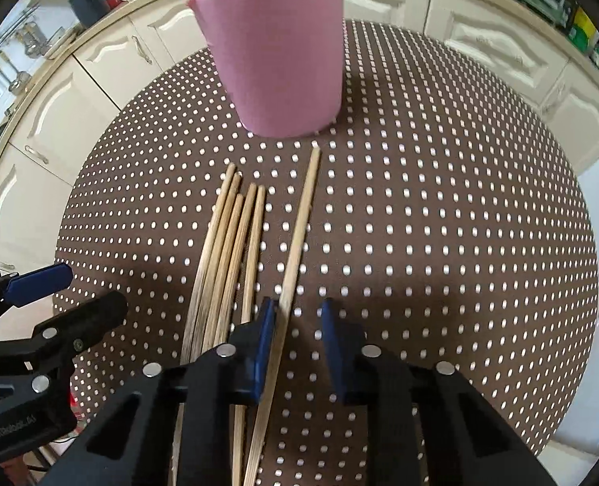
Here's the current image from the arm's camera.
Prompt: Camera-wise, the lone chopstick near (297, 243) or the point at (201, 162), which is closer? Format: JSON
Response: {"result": "lone chopstick near (297, 243)"}

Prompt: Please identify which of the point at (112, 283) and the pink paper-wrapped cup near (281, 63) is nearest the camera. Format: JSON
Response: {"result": "pink paper-wrapped cup near (281, 63)"}

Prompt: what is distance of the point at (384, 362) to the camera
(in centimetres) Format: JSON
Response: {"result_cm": 6.7}

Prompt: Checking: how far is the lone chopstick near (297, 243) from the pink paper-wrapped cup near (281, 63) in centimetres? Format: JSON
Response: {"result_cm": 9.5}

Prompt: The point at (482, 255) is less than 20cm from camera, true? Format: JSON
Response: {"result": true}

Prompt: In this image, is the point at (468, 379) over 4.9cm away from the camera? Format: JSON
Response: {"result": true}

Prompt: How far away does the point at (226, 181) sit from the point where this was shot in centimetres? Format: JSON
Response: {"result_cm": 14.3}

